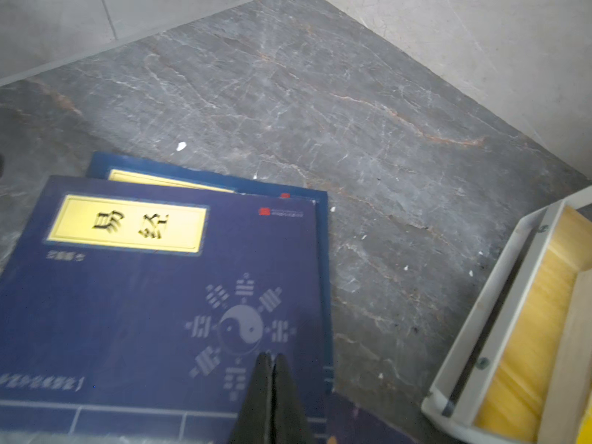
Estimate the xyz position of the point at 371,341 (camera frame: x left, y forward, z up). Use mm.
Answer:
(-51, 177, -77)

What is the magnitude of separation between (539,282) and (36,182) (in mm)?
367

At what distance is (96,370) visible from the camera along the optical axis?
0.12 metres

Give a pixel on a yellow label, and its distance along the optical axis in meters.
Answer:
(130, 224), 0.153 meters

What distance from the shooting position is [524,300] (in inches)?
6.95

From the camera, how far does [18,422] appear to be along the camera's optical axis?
0.10 meters

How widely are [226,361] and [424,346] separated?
0.462 ft

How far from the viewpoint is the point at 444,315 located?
0.20 metres

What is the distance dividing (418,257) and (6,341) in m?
0.27

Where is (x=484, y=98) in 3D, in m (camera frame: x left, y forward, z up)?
(-0.238, 0.340, 0.147)

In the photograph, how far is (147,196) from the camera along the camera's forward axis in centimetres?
16.4

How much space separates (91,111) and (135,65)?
0.231 ft

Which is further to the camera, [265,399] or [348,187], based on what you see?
[348,187]

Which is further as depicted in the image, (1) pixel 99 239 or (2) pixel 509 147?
(2) pixel 509 147

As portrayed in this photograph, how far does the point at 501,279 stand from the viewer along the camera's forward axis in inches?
8.82

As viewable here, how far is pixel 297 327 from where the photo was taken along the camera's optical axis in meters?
0.14

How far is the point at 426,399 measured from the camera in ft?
0.56

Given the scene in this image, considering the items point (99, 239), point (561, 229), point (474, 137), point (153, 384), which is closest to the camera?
point (153, 384)
